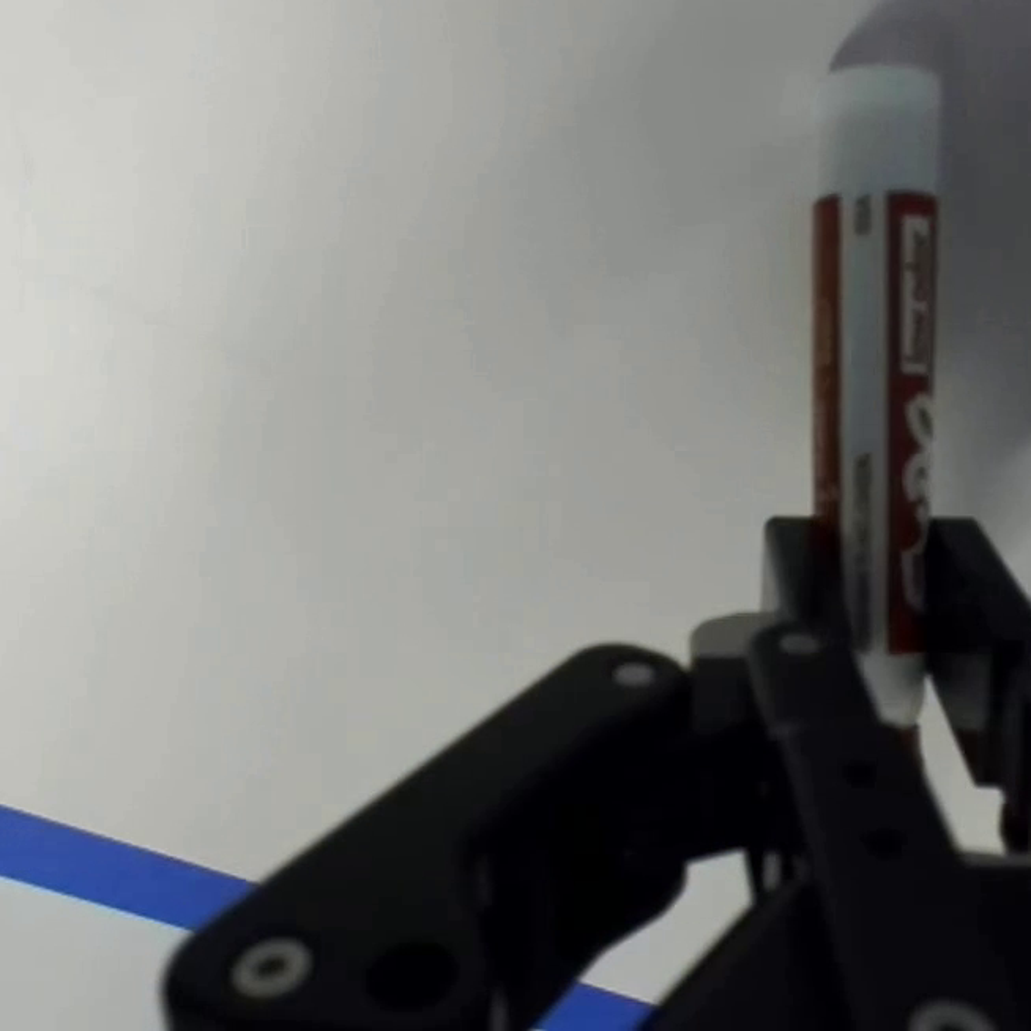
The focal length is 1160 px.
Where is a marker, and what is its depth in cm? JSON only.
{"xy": [877, 98], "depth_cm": 15.8}
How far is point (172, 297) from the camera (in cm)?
18.8
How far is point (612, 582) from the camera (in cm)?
22.4
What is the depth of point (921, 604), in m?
0.16
